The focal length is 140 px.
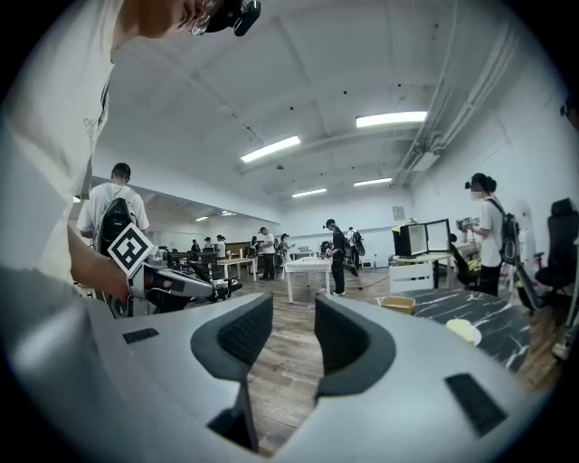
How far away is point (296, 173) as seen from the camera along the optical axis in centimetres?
417.8

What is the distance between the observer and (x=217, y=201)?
3.130 metres

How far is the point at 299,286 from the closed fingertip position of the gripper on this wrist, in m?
3.579

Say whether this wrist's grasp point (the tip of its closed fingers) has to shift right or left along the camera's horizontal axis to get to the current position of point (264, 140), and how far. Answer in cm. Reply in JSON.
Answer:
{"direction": "left", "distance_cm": 61.9}

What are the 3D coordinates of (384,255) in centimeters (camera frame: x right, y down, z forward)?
(353.1, 97.3, 446.2)

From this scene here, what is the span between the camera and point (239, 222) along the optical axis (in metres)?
5.486

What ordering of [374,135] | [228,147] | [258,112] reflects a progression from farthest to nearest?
1. [228,147]
2. [374,135]
3. [258,112]

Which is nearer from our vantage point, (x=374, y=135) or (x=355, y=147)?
(x=374, y=135)

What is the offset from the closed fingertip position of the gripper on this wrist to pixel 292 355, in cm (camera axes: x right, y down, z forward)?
(2.3, 116.5, 91.9)

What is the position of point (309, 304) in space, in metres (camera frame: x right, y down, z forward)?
(0.338, 1.343, 2.242)

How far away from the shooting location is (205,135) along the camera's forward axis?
2354 millimetres

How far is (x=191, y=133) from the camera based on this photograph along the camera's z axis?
219.0cm

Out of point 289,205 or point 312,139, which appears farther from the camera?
point 289,205

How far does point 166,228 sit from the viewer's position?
14.005 feet

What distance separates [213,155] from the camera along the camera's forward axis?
2989 millimetres

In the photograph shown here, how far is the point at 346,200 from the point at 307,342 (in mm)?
5032

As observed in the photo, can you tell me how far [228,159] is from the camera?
10.684 ft

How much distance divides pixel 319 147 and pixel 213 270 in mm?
4048

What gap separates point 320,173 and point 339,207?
171.5 cm

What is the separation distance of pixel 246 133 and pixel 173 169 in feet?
5.656

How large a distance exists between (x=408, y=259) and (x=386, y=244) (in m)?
3.524

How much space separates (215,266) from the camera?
3.069 metres

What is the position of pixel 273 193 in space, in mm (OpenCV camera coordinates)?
(-665, -1404, 5068)

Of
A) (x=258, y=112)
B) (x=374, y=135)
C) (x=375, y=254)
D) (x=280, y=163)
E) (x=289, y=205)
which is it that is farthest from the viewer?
(x=289, y=205)

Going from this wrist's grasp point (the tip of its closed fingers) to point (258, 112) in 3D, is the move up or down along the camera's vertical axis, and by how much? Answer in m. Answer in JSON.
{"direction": "up", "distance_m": 2.327}

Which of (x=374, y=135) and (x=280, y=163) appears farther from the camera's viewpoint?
(x=280, y=163)

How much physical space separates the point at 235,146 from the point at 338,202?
4150mm
